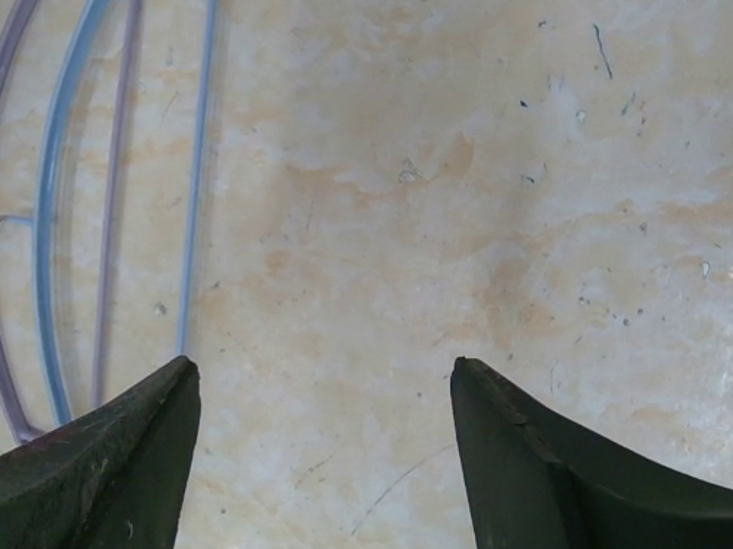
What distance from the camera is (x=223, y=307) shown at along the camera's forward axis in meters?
0.358

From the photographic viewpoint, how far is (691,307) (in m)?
0.277

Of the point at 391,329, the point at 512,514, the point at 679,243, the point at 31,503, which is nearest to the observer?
the point at 31,503

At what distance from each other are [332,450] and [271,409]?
0.138ft

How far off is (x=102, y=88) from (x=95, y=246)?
0.314ft

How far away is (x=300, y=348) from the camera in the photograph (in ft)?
1.131

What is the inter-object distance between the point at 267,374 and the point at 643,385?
0.193 meters

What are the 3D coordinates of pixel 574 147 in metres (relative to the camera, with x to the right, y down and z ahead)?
(0.093, -0.057, 0.286)

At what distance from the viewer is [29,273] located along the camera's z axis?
16.03 inches

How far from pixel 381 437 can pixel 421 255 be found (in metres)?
0.100

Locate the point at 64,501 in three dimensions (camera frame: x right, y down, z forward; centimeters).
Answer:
(-3.6, 2.7, 7.4)

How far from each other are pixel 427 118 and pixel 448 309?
9.3 centimetres

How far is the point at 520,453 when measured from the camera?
9.5cm

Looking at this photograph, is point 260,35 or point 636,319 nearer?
point 636,319

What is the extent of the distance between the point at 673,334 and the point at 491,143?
0.386 feet

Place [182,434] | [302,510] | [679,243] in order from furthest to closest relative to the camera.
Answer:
[302,510] → [679,243] → [182,434]

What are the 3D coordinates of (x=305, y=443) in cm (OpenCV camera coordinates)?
(-3.4, 9.5, 35.1)

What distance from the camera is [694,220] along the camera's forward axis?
27.2 centimetres

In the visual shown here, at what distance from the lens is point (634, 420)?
0.290 metres

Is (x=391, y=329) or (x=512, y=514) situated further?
(x=391, y=329)

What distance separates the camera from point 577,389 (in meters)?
0.297

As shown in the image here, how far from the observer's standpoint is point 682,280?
0.277 meters

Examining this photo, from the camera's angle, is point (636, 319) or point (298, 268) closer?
point (636, 319)
